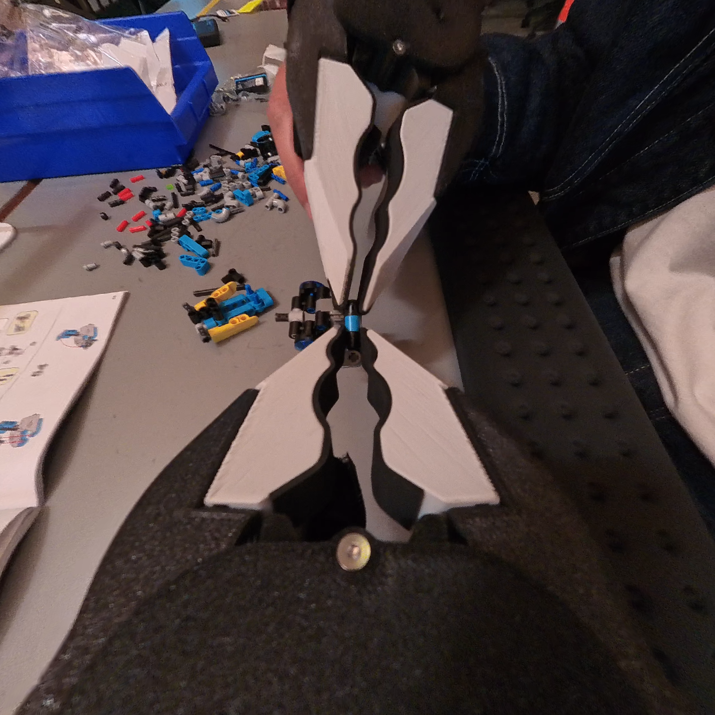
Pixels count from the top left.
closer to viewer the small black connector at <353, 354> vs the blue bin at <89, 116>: The small black connector.
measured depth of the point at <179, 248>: 31.2 cm.
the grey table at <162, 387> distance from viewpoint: 22.8 cm.
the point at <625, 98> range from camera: 21.0 cm.
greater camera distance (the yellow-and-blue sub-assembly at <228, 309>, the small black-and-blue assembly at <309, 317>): The yellow-and-blue sub-assembly.
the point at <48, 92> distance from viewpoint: 32.1 cm.
